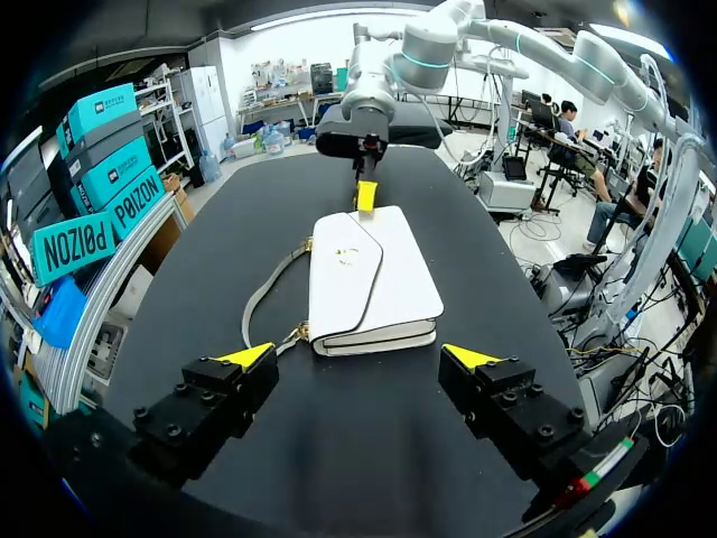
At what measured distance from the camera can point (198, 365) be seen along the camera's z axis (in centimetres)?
6.8

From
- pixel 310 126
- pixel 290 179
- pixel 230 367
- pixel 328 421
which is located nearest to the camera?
pixel 230 367

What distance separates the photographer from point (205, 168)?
2.851m

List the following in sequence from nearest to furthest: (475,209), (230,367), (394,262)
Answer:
1. (230,367)
2. (394,262)
3. (475,209)

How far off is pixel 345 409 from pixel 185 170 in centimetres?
407.3

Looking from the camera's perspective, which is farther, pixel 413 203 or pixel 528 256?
pixel 528 256

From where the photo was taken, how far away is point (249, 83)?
353.9cm

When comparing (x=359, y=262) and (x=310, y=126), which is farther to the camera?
(x=310, y=126)

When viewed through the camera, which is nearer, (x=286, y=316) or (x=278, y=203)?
(x=286, y=316)

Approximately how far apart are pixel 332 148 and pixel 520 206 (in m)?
1.926

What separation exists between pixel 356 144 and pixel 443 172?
333 millimetres

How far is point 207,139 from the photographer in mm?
3028

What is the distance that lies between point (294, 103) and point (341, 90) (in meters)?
0.966

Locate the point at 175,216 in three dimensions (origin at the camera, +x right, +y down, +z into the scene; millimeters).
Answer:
(-830, -228, 825)

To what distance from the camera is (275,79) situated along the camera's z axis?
141.66 inches

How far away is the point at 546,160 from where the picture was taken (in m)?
2.755

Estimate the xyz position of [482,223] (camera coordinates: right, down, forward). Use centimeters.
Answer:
(23.7, -8.3, 40.4)

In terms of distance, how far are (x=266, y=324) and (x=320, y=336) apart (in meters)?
0.110

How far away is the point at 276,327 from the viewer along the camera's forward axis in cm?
28.0

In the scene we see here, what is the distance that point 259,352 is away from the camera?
0.310ft

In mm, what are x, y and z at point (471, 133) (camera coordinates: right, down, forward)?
(2162, -2548, 3647)

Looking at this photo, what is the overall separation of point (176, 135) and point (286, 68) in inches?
106.61

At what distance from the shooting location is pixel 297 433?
189mm
